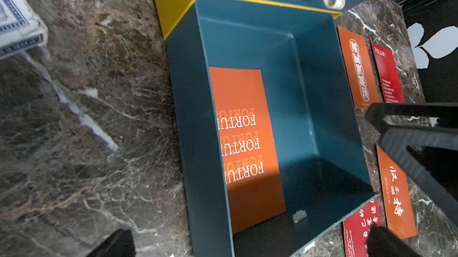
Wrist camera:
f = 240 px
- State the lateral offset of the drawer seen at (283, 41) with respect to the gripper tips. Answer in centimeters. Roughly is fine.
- 4cm to the right
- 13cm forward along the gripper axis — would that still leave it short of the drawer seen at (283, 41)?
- yes
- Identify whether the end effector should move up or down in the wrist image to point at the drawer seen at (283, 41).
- up
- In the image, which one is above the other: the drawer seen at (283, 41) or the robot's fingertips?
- the drawer seen at (283, 41)
